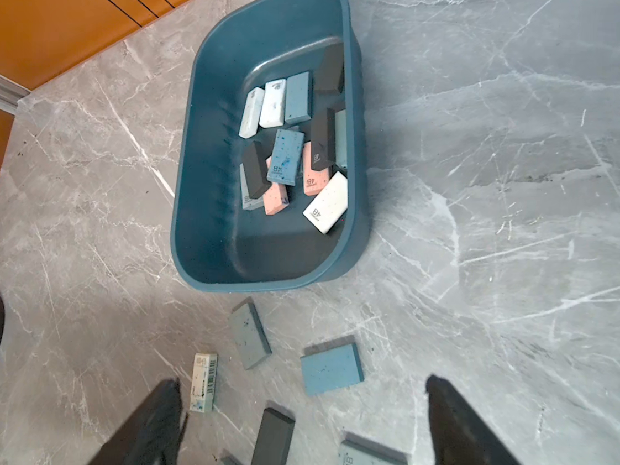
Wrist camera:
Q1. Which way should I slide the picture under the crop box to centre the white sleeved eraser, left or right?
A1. Right

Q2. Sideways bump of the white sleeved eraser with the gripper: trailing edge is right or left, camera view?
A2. Right

